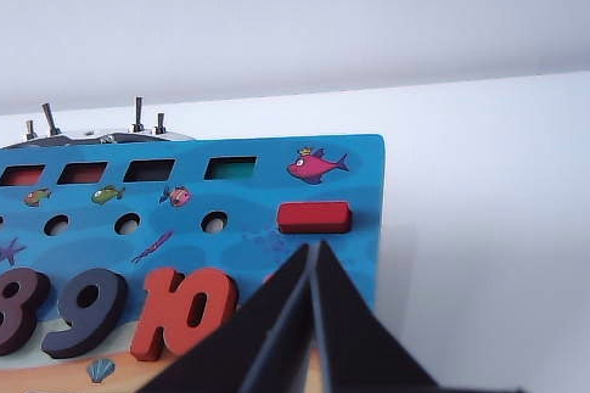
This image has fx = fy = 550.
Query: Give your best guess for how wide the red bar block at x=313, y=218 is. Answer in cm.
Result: Close to 1.4 cm.
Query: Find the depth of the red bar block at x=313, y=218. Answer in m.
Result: It's 0.243 m away.
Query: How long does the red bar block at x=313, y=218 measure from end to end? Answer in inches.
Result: That's around 1.3 in.
